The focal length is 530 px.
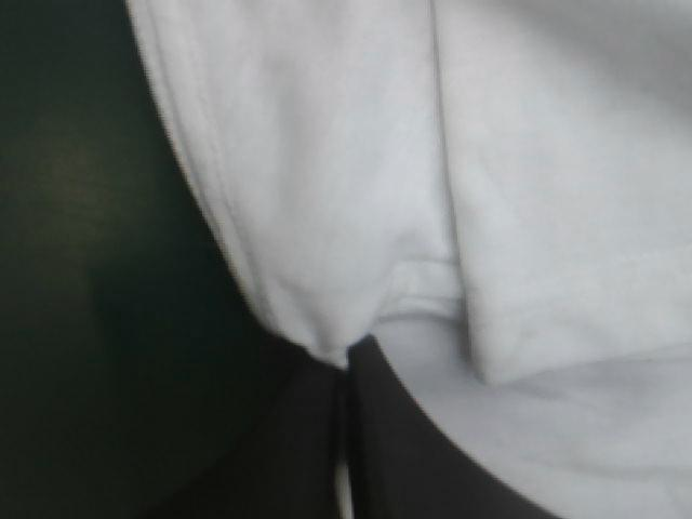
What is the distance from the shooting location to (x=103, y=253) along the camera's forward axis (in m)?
0.108

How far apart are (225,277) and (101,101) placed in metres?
0.041

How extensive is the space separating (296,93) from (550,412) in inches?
3.67

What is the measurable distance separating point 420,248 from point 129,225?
60 millimetres

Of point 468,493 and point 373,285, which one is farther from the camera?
point 373,285

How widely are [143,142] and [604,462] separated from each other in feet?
0.416

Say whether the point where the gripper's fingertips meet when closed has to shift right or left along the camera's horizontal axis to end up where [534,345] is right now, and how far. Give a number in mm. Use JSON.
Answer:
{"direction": "right", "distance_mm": 41}

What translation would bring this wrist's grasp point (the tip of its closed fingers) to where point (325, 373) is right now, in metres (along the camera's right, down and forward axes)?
(-0.004, -0.006, -0.023)

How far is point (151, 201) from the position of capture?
0.105 m

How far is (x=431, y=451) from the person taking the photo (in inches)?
2.88

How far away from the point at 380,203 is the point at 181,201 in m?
0.040

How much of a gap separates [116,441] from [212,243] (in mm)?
52

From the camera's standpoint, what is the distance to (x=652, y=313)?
0.120 meters

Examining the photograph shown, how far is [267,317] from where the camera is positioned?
0.362ft

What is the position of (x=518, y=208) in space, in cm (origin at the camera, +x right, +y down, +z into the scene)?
(3.8, -0.5, 11.6)

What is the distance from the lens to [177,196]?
10.6cm

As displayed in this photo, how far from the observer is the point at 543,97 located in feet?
0.370

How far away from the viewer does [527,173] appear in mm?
115

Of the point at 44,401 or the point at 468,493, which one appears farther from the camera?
the point at 44,401

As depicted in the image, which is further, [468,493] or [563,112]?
[563,112]

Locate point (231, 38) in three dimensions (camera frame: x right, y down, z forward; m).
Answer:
(-0.021, -0.036, 0.101)

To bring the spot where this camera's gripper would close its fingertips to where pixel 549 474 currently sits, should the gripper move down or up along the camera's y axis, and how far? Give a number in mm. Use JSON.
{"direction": "down", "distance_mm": 27}

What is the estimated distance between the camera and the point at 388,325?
0.396 ft

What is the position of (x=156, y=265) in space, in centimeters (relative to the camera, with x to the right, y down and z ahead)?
(-3.8, 0.7, 10.9)

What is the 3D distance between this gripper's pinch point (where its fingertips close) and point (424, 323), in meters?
0.020
